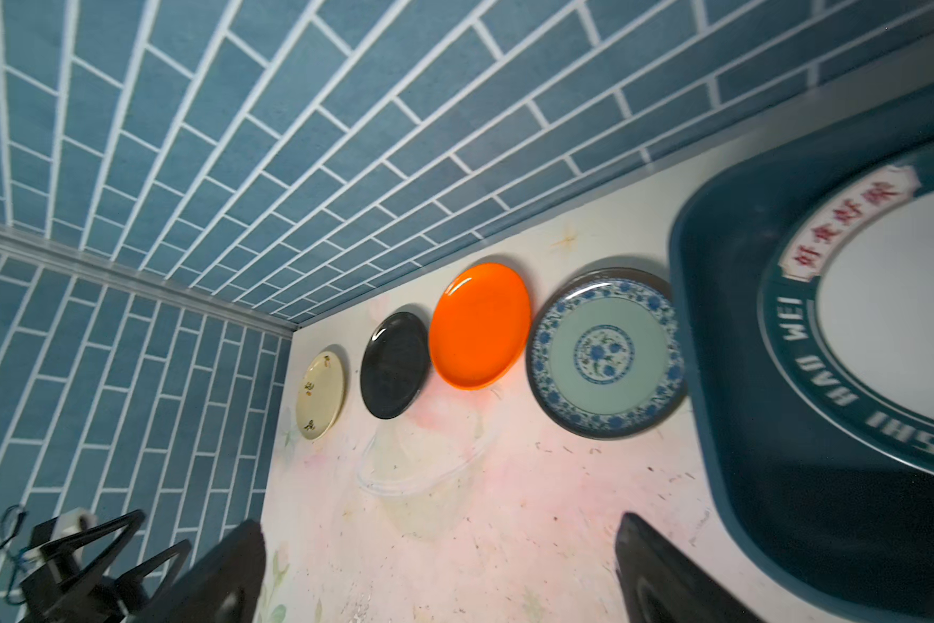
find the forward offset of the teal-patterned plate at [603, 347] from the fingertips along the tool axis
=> 23.6 centimeters.
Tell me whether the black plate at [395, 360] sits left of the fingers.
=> Yep.
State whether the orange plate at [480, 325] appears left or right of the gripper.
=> Right.
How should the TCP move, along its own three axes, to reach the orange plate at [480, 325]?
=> Right: 6.3 centimeters, down: 11.0 centimeters, forward: 34.2 centimeters.
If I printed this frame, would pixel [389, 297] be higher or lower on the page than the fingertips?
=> Higher.
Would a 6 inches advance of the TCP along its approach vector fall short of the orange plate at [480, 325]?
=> Yep.
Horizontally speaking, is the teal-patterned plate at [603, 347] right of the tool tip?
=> Yep.
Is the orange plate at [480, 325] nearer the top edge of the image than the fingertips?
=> Yep.
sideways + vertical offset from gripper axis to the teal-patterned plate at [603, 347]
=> Right: 16.6 centimeters, down: 8.0 centimeters.
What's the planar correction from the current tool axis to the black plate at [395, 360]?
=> Left: 5.2 centimeters, down: 19.4 centimeters.
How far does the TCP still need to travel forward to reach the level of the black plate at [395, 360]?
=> 40.1 centimeters.
